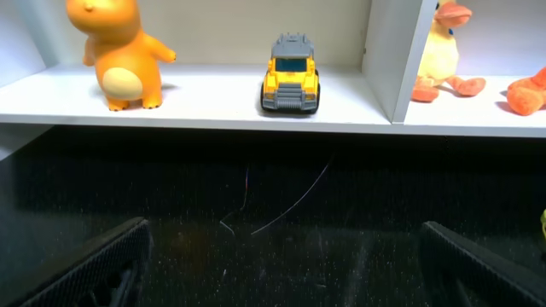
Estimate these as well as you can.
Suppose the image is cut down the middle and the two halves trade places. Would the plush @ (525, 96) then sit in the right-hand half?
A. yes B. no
B.

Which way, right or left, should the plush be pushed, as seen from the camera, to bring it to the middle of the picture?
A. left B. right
A.

